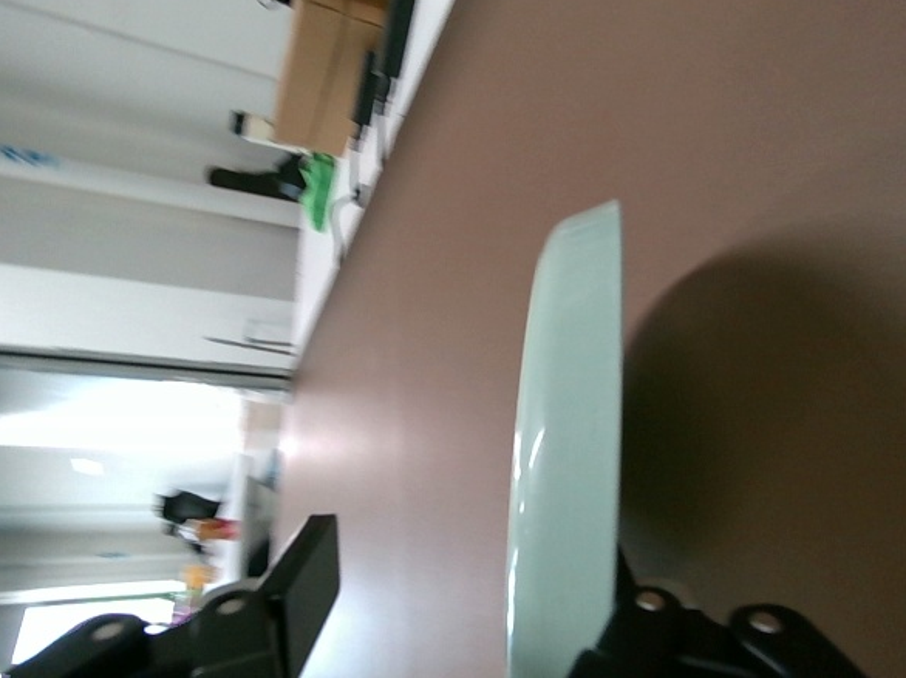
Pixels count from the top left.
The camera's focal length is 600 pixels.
How far does the green plate @ (566, 447) sit from the gripper fingertips? Report lengths in millimeters. Roughly is fine. Leave out the unit. -> 54
